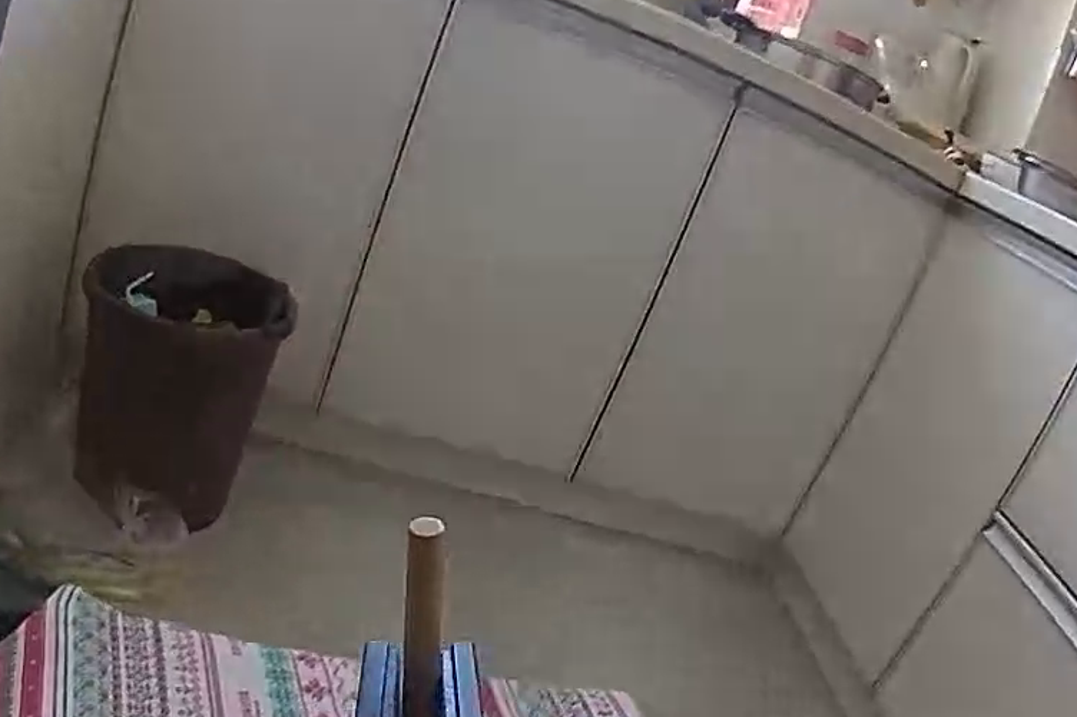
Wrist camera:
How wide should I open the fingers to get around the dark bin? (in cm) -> 21.2 cm.
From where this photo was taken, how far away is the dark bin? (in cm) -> 94.1 cm.
